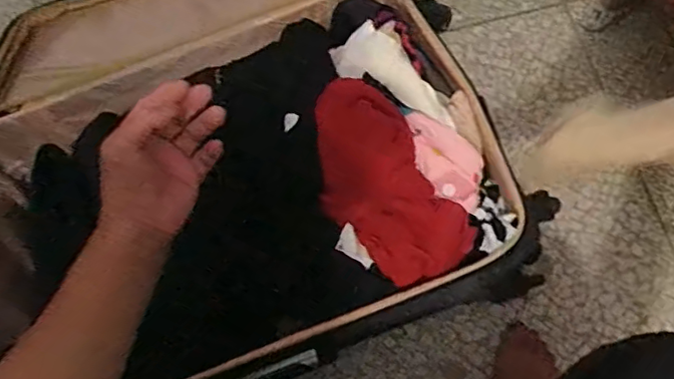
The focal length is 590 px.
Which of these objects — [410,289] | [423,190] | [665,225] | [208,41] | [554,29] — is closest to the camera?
[410,289]

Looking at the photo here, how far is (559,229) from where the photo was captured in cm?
90.6

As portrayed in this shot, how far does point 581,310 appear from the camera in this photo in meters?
0.881

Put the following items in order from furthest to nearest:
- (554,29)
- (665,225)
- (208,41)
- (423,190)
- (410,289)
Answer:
(554,29), (665,225), (208,41), (423,190), (410,289)

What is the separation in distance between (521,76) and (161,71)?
602mm

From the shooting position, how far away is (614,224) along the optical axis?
918mm

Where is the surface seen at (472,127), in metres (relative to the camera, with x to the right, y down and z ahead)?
(0.170, -0.077, 0.743)

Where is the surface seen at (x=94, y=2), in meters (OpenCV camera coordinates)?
(-0.429, -0.331, 1.049)

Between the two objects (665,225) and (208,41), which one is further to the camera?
(665,225)

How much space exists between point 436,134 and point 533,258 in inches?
10.77

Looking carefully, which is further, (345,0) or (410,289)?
(345,0)

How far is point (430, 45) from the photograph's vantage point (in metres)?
0.759

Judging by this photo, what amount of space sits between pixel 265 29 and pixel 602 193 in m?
0.581

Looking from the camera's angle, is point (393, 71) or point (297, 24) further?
point (297, 24)

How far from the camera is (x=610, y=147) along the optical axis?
50.7cm

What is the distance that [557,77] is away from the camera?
1.023 m

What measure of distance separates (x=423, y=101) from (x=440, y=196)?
0.130 m

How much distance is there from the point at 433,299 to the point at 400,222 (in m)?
0.187

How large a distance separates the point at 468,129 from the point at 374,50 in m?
0.161

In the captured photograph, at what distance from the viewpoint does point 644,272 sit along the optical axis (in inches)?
35.16

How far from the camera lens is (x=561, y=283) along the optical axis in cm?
88.5

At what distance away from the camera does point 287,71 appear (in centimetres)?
95.8

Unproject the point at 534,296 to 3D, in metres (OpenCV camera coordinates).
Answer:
(0.294, 0.160, 0.885)
